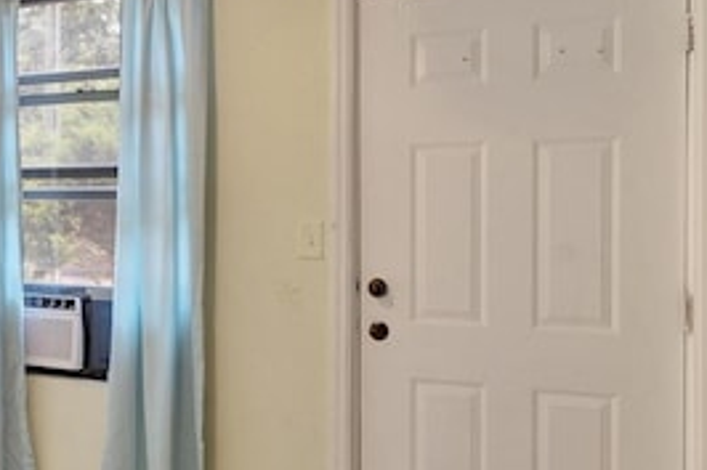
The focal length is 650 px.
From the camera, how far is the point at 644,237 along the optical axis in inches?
86.0

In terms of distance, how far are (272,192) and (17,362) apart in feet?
4.21

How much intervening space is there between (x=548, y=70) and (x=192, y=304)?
4.61 ft

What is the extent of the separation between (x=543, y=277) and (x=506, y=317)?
0.56ft

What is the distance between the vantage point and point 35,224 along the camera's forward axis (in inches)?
100

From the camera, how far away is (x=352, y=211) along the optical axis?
2295mm

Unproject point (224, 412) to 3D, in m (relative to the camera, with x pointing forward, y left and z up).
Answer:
(2.38, 0.49, -0.65)

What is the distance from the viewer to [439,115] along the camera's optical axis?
224 cm

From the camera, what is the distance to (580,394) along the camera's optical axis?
2.24 metres

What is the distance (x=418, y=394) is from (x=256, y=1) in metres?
1.48

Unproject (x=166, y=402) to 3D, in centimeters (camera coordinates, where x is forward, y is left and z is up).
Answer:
(226, 68, -59)

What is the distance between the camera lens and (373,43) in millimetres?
2256

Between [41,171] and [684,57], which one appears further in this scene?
[41,171]

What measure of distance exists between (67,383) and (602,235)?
6.60 feet

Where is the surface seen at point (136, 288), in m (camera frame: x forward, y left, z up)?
(2.32, 0.82, -0.20)

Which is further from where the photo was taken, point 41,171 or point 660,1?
point 41,171

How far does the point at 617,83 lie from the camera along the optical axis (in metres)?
2.16

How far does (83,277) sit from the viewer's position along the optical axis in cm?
252

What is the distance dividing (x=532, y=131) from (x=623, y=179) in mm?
288

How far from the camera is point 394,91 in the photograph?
2.26 m
